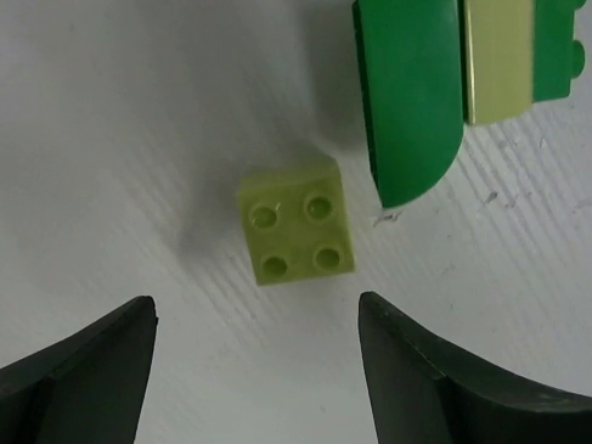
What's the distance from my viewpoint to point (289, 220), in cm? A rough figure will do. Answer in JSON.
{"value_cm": 14}

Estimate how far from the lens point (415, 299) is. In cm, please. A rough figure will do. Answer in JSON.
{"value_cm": 17}

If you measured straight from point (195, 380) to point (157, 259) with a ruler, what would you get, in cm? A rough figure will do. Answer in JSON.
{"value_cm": 5}

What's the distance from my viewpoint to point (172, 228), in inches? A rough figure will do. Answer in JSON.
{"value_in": 6}

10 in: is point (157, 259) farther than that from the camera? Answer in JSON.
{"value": false}

